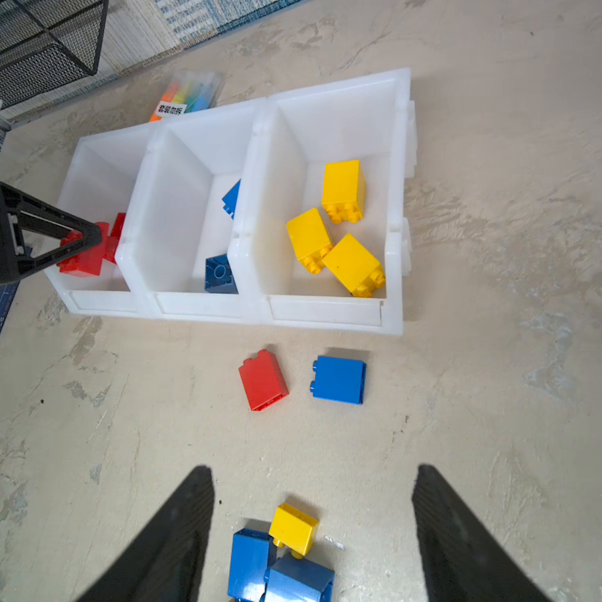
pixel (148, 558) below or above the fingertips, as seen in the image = Below.
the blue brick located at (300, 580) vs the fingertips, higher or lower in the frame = Lower.
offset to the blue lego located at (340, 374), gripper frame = Right 24mm; down 86mm; forward 154mm.
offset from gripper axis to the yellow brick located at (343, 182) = Right 30mm; up 38mm.
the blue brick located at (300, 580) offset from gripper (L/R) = Left 7mm.
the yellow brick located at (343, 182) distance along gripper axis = 244mm.
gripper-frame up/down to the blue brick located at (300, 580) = Down 174mm.
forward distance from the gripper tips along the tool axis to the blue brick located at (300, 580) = 62mm.
